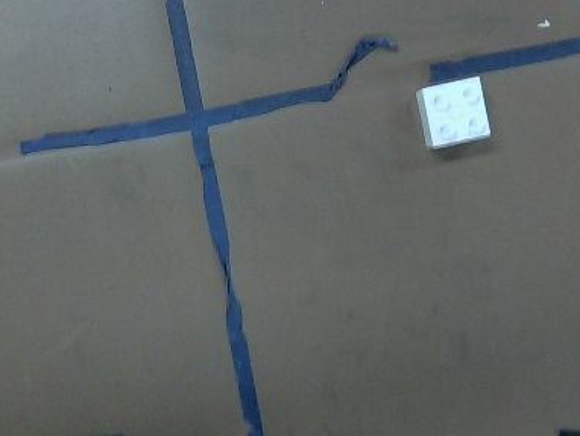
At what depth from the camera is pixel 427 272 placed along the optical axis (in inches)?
15.83

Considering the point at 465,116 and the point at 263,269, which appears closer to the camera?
the point at 465,116

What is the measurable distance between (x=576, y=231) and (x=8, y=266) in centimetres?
32.3

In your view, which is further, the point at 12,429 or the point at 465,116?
the point at 12,429

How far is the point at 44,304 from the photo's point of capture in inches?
15.93

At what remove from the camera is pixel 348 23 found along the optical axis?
39.4cm

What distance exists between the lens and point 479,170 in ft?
1.307

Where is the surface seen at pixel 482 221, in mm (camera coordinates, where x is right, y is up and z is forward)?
(108, -2, 400)

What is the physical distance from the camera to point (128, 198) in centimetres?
40.1

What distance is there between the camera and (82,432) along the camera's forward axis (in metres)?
0.408

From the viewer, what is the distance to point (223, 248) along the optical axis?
402mm

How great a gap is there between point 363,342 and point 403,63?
0.160m

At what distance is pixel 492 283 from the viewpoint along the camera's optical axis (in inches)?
15.83

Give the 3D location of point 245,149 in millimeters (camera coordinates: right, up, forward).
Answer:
(-25, 39, 399)

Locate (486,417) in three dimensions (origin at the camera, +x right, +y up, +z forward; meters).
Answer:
(0.112, -0.113, 0.406)

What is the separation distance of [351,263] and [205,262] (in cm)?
8.3

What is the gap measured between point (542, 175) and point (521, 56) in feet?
0.222

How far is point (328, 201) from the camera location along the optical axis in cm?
40.0

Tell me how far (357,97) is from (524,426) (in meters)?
0.209

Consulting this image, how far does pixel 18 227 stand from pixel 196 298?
0.109 metres
